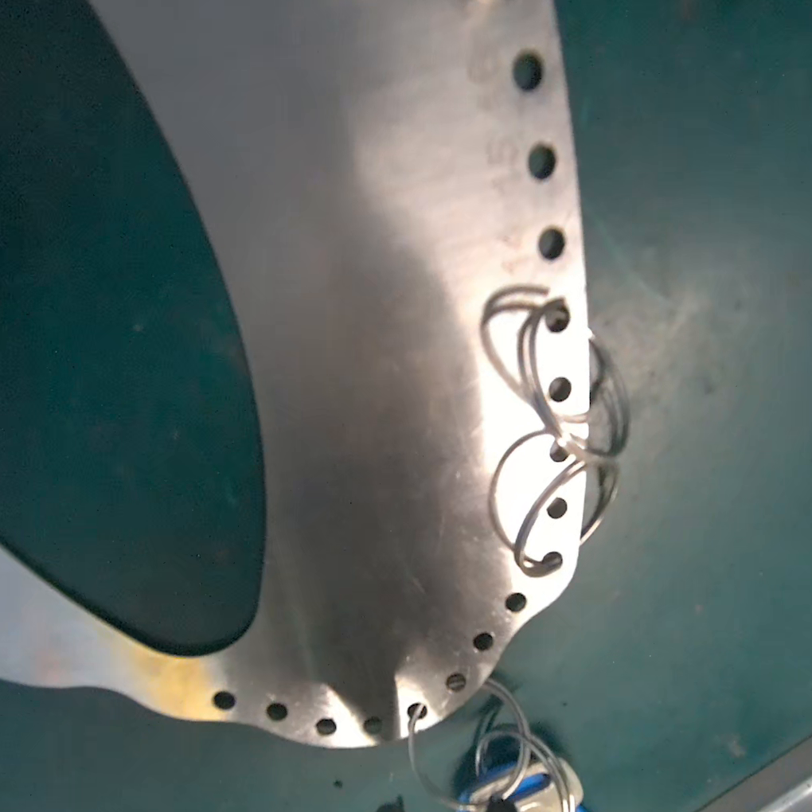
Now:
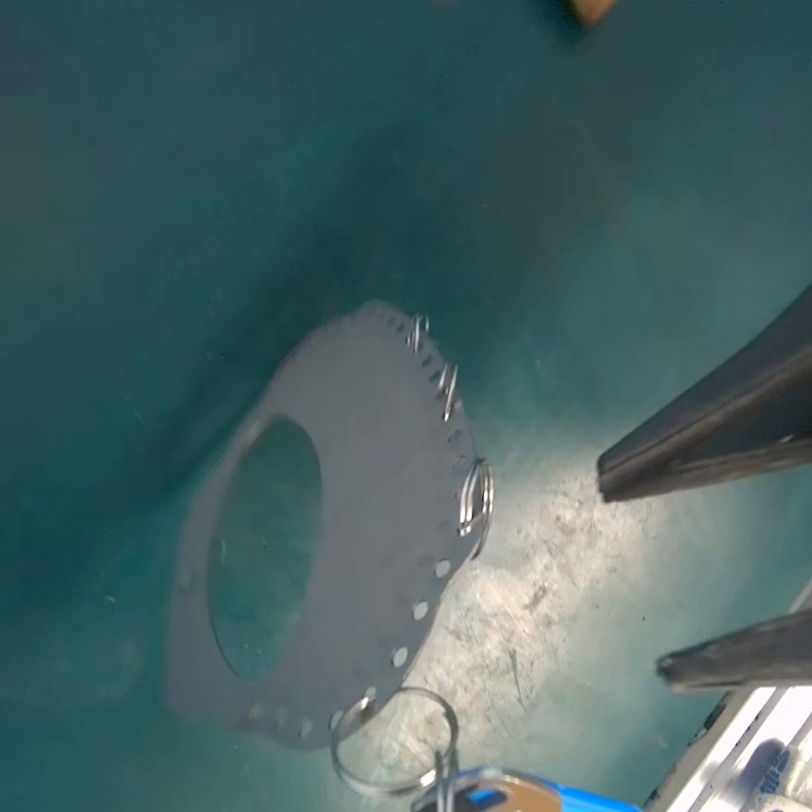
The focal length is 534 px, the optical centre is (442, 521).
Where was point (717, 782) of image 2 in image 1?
out of view
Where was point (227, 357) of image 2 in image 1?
out of view
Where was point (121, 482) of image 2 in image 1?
out of view
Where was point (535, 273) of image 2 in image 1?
out of view
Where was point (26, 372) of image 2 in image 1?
out of view
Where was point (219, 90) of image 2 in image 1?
out of view
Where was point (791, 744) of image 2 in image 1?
out of view
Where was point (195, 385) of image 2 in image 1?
out of view
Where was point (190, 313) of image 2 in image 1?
out of view
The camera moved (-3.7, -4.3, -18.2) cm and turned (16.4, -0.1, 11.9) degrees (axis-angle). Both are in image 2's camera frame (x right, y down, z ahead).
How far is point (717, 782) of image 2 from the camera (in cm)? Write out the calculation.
Match in image 1: out of view, so can't triangulate
Depth ≈ 30.3 cm
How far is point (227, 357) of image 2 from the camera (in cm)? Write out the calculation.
Match in image 1: out of view, so can't triangulate
Depth ≈ 22.7 cm
